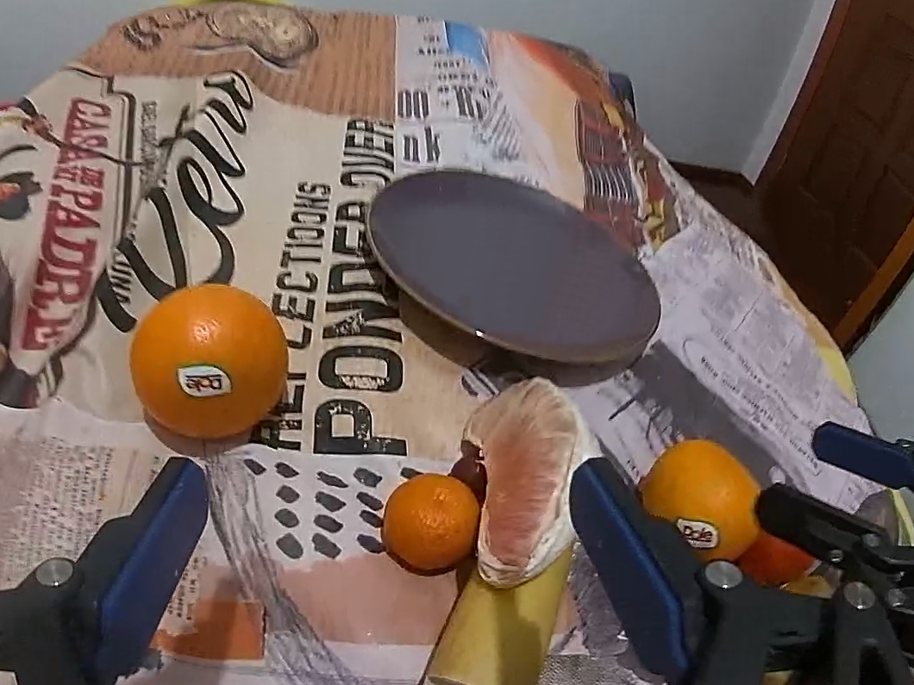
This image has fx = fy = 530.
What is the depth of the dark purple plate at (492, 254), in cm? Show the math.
True span ≈ 19.1 cm
Edge pixels: (374, 198), (653, 332)
Apparent span = √((653 - 374)² + (332 - 198)²) = 310 px
Depth = focal length · true span / apparent span = 530 · 19.1 / 310 = 32.7 cm
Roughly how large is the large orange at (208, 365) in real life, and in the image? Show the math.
True span ≈ 6.2 cm
Edge pixels: (208, 284), (208, 439)
Apparent span = 439 - 284 = 155 px
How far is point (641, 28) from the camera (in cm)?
135.6
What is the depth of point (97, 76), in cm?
38.9
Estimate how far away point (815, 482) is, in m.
0.240
